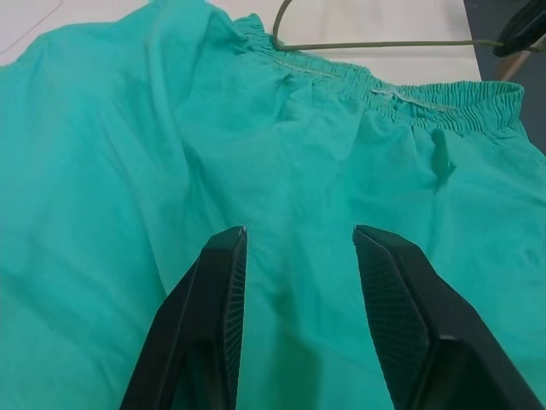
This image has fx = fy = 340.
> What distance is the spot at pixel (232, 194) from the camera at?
Roughly 0.161 meters
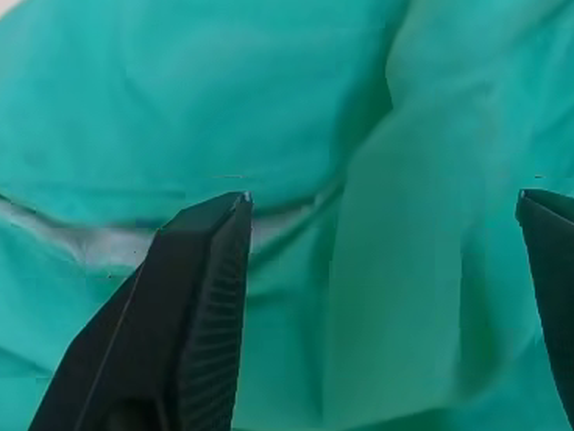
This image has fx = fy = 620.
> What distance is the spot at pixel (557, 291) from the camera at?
Roughly 0.086 meters
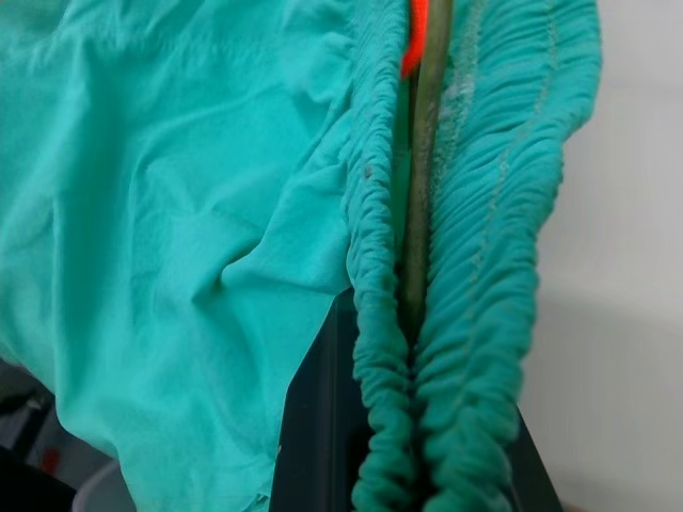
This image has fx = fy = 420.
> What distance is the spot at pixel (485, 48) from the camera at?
Roughly 0.081 meters
